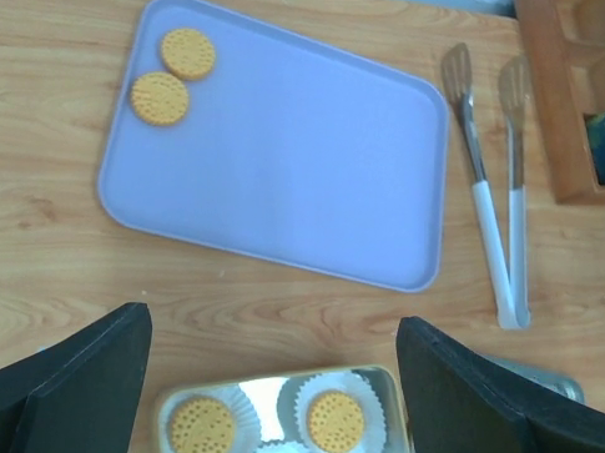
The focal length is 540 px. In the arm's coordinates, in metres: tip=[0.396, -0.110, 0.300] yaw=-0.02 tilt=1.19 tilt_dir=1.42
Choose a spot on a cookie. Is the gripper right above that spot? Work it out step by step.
Cookie: at (188, 54)
Where the gripper would land: (160, 381)
Offset right in the picture ≈ -0.001 m
Offset up in the picture ≈ 0.277 m
Picture right, in the arm's axes = (cos(yaw), sin(yaw)) = (cos(-0.02), sin(-0.02)) = (1.000, -0.020)
Picture up, in the arm's axes = (-sin(yaw), cos(yaw)) = (0.020, 1.000)
Move = offset right × picture right + offset up × picture up = -0.001 × (1.000, -0.020) + 0.277 × (0.020, 1.000) = (0.005, 0.277) m
Target = tip + move = (0.396, -0.110) + (0.005, 0.277) = (0.401, 0.167) m
Distance to move = √(0.005² + 0.277²) = 0.277 m
Lined up (within 0.02 m)? 0.277 ≥ 0.02, so no
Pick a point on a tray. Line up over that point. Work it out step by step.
Tray: at (292, 179)
Where the gripper would land: (160, 381)
Offset right in the picture ≈ 0.101 m
Offset up in the picture ≈ 0.180 m
Picture right, in the arm's axes = (cos(yaw), sin(yaw)) = (cos(-0.02), sin(-0.02)) = (1.000, -0.020)
Picture up, in the arm's axes = (-sin(yaw), cos(yaw)) = (0.020, 1.000)
Move = offset right × picture right + offset up × picture up = 0.101 × (1.000, -0.020) + 0.180 × (0.020, 1.000) = (0.105, 0.178) m
Target = tip + move = (0.396, -0.110) + (0.105, 0.178) = (0.501, 0.068) m
Distance to move = √(0.105² + 0.178²) = 0.207 m
Lined up to begin with (within 0.02 m)? 0.207 ≥ 0.02, so no
